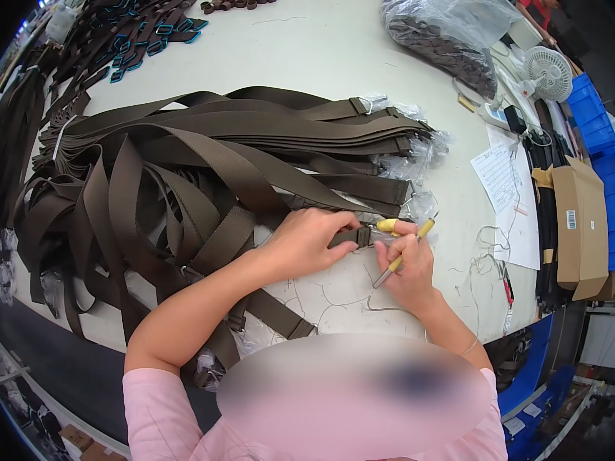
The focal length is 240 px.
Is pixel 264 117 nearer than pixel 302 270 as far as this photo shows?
No

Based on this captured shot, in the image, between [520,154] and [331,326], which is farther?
[520,154]

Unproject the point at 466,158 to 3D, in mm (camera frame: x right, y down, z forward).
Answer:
(352, -162, 421)

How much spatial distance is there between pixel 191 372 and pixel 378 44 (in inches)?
30.77

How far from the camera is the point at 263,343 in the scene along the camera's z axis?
0.301m

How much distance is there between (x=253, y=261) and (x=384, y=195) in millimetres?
219

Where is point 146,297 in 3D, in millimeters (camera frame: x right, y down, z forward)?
(-258, 105, 300)

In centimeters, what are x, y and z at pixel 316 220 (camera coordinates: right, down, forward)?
(1.1, -1.2, 28.2)

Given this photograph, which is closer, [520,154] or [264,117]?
[264,117]

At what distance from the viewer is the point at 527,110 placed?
0.486 m

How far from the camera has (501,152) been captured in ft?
1.463

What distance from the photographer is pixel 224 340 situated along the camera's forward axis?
0.286m

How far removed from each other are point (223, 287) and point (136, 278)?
18.4 cm

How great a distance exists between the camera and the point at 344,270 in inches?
13.61

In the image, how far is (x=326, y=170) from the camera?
359 millimetres

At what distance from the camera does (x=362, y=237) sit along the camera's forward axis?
1.084ft

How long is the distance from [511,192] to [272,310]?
61.7cm

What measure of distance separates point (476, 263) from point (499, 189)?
211 mm

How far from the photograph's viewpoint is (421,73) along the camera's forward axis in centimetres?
44.2

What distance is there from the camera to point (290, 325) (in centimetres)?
32.0

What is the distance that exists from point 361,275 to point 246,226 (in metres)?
0.184
